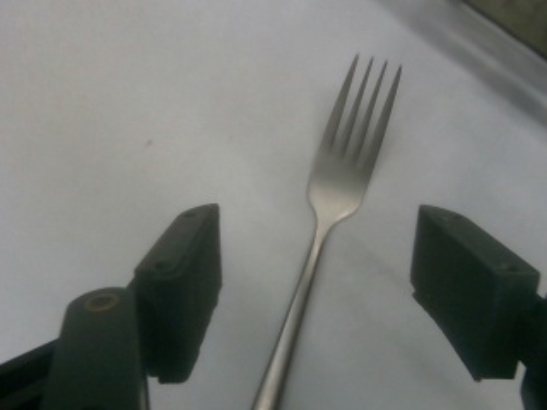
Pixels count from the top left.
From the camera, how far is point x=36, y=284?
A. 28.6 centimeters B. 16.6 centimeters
B

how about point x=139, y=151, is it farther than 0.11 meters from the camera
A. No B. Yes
B

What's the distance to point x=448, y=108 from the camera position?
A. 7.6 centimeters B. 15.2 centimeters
B

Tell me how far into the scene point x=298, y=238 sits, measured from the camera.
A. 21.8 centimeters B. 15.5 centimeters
B

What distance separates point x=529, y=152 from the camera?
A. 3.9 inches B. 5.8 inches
B

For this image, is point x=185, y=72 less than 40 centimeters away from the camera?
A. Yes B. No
A

